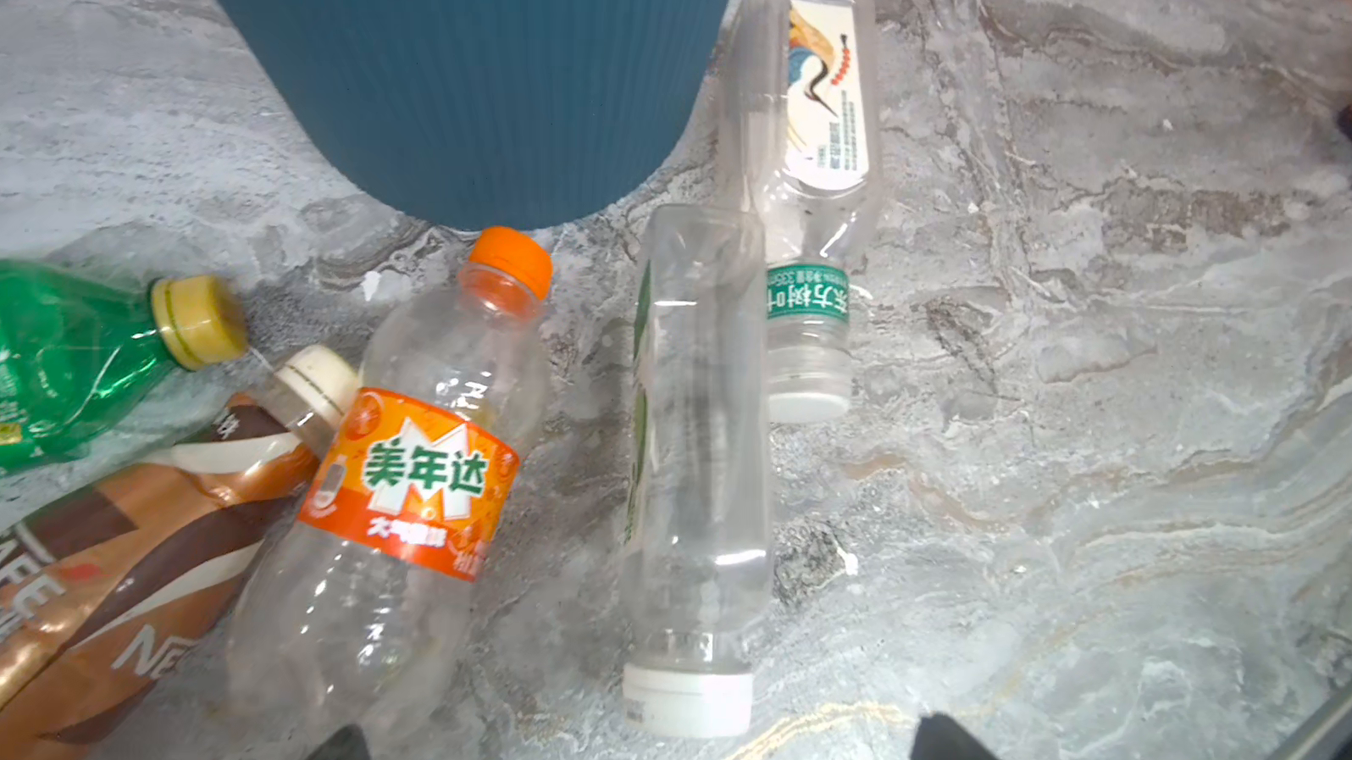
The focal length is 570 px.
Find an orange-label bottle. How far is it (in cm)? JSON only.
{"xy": [412, 484], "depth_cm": 16.2}
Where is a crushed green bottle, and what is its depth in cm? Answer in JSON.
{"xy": [0, 357], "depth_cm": 18.7}
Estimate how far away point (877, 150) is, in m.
0.22
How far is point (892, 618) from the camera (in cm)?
22.8
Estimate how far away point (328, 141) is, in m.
0.23
